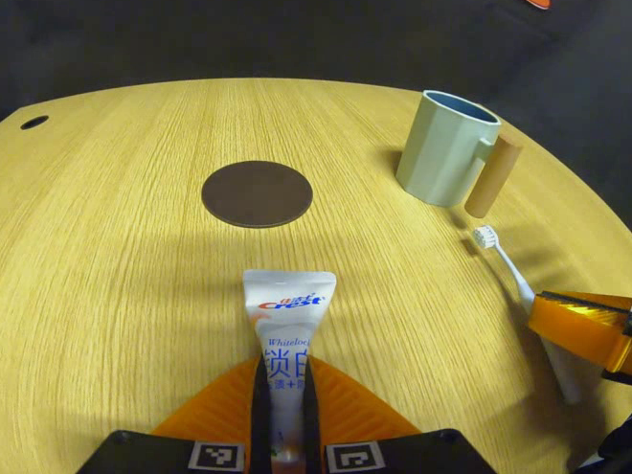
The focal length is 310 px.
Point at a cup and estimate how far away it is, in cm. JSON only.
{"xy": [444, 146], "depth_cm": 21.6}
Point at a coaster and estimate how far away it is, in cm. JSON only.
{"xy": [257, 194], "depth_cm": 24.2}
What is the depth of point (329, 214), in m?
0.236
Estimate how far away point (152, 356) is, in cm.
14.2
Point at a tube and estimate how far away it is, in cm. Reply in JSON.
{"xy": [285, 329], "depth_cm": 13.8}
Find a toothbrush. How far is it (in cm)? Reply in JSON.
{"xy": [506, 263], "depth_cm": 19.2}
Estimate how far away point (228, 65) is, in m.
0.509
